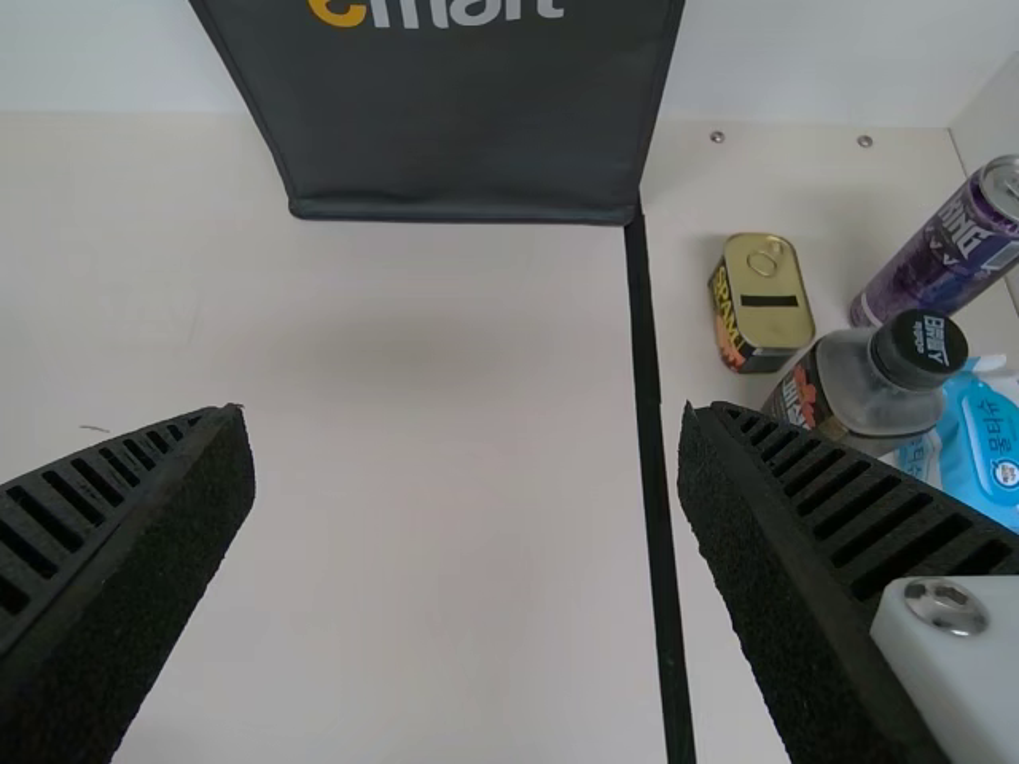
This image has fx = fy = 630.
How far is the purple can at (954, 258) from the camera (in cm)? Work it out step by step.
Real size ≈ 5.7 cm
Endpoints: (922, 227), (986, 288)
Size in the image = √((986 - 922)² + (288 - 227)²) = 88 px
Distance from the camera = focal length × real size / size in the image = 630 × 5.7 / 88 = 40.8 cm
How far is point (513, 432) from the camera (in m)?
0.463
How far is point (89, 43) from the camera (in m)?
0.529
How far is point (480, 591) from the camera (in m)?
0.416
